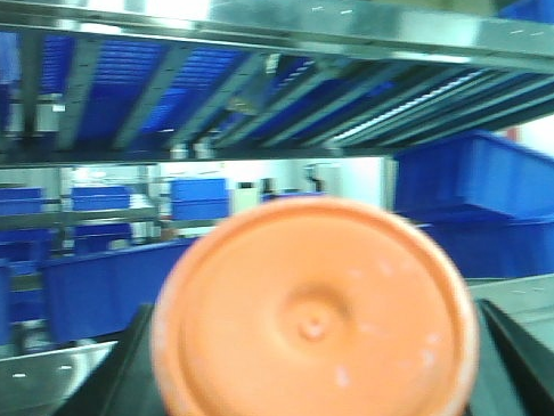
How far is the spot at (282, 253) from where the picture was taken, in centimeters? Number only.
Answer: 9.1
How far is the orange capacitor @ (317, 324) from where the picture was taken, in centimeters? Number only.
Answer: 8.7
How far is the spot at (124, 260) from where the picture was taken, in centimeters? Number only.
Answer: 147.6
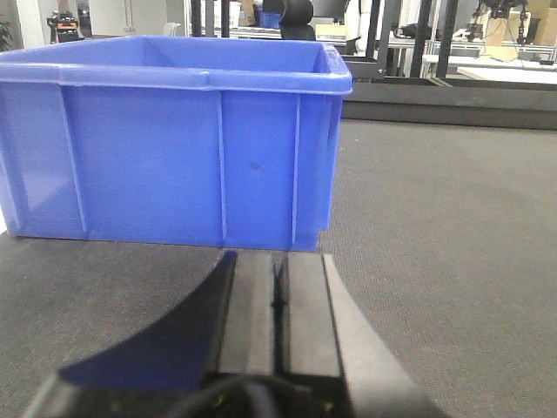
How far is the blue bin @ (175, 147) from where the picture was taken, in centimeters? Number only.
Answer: 37.8
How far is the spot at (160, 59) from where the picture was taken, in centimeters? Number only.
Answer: 76.5
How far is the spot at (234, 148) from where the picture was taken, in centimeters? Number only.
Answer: 37.7
